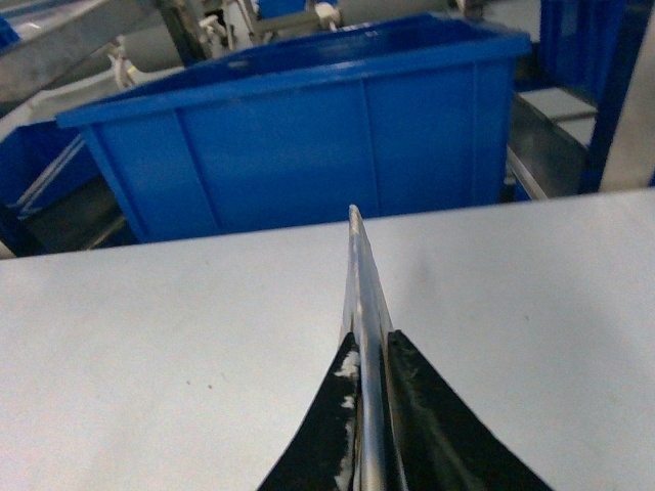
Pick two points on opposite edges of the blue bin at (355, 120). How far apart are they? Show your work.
Real size: about 43.0 cm
Endpoints: (93, 150), (509, 103)
Apparent size = sqrt((509 - 93)^2 + (150 - 103)^2) = 419 px
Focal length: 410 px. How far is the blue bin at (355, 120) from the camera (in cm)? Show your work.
Depth = focal length * real size / apparent size = 410 * 43.0 / 419 = 42.1 cm
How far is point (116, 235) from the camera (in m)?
0.64
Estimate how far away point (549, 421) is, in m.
0.22
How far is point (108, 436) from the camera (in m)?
0.27
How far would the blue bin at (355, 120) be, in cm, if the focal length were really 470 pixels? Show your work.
Depth = focal length * real size / apparent size = 470 * 43.0 / 419 = 48.2 cm
